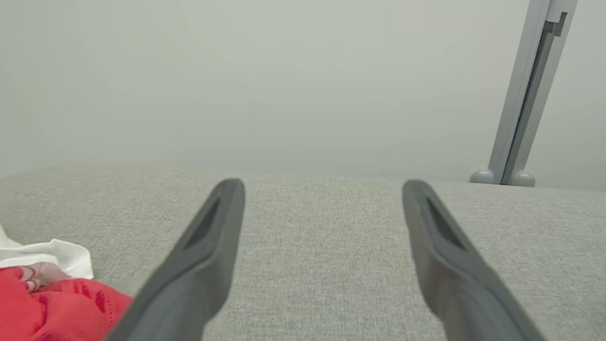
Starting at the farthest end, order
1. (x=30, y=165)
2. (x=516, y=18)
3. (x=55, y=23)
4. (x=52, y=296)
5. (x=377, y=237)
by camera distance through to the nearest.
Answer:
(x=30, y=165), (x=55, y=23), (x=516, y=18), (x=377, y=237), (x=52, y=296)

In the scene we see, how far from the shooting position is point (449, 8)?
1.851 feet

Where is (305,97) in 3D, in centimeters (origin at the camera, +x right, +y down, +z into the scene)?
(0.6, -11.4, 65.2)

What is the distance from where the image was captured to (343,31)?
1.963 feet

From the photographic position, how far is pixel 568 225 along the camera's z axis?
1.055ft

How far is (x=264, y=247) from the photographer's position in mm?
295

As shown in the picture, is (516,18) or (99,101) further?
(99,101)

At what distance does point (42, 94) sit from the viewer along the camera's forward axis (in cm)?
70.5

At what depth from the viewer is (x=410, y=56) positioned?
23.70 inches

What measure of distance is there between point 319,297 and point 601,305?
174 mm

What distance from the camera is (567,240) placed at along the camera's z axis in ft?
0.982

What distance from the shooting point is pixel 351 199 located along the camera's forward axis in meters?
0.360

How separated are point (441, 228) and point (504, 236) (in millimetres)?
256

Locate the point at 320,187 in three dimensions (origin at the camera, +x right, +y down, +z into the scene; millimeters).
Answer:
(18, 17, 383)

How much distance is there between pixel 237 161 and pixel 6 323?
532 mm

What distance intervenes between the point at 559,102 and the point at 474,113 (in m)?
0.130

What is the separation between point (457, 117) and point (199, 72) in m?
0.411

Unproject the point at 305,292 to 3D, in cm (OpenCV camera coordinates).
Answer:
(0.2, 7.6, 25.5)

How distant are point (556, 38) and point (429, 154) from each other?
25.3 centimetres

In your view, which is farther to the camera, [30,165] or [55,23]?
[30,165]

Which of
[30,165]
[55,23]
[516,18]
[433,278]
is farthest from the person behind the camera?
[30,165]

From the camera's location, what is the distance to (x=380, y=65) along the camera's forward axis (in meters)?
0.613

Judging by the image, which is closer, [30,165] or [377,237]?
[377,237]
